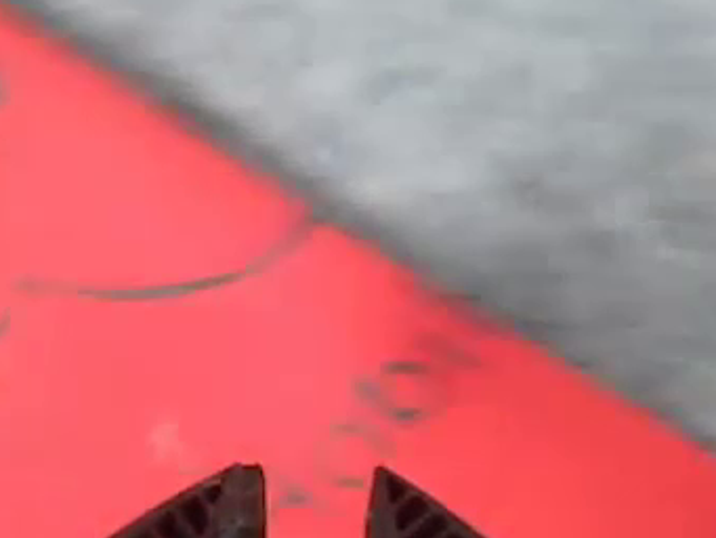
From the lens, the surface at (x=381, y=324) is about 17 cm away.
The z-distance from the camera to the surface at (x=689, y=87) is 16 cm.
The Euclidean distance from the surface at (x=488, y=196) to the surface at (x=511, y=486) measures 5 cm.
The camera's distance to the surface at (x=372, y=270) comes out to 16 cm.
